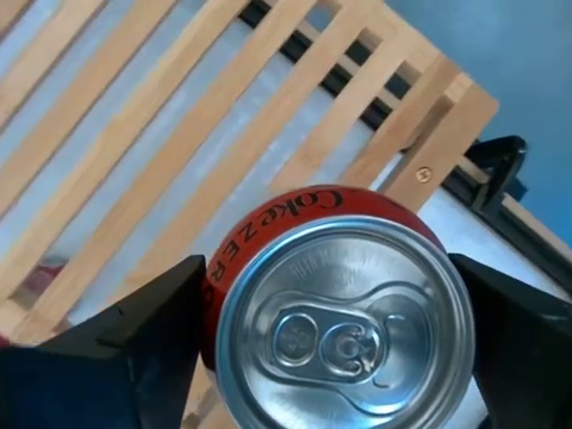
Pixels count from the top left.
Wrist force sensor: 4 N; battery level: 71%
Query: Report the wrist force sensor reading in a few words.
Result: 4 N
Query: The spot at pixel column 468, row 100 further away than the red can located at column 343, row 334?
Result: yes
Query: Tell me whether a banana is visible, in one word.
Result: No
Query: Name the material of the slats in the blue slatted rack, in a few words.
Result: The slats are light wood, not blue.
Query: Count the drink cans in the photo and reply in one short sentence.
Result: There is one drink can.
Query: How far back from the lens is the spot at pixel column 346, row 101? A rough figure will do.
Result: 20 centimetres
